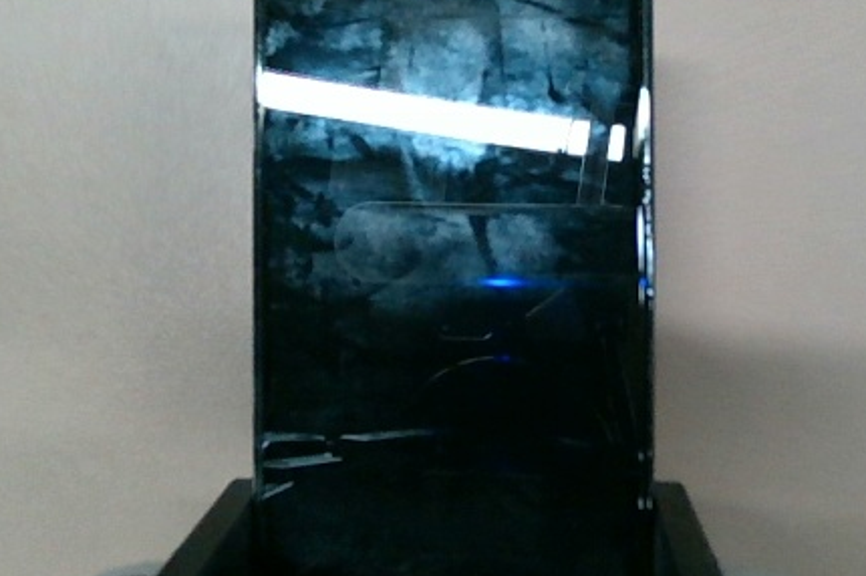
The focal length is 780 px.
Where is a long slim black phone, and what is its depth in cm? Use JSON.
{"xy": [454, 105], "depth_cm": 13.6}
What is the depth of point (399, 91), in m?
0.136
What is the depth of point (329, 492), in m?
0.136
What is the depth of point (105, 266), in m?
0.200
